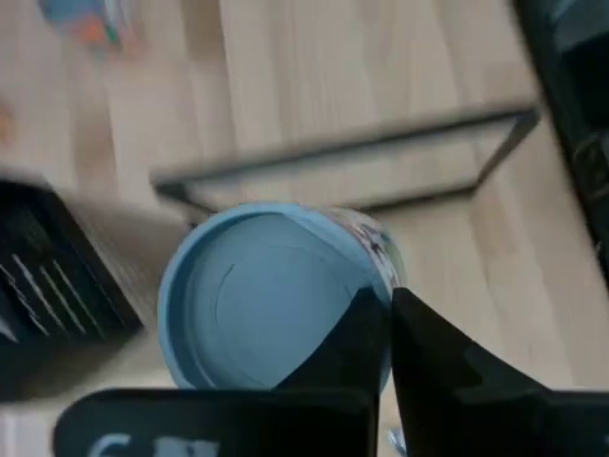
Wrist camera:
depth from camera for the spot at [15, 88]
Give it in inches. Answer in JSON.
Answer:
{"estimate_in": 19.1}
depth from camera for the spot at [231, 269]
Give it in inches. Answer in JSON.
Answer:
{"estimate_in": 4.9}
depth from camera for the spot at [211, 125]
Give it in inches. Answer in JSON.
Answer:
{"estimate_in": 16.9}
depth from camera for the spot at [300, 42]
Give it in inches. Answer in JSON.
Answer:
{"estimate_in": 14.8}
depth from camera for the spot at [480, 250]
Give it in inches. Answer in JSON.
Answer:
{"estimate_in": 13.9}
depth from camera for the spot at [32, 278]
Give it in inches. Answer in JSON.
Answer:
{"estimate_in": 8.3}
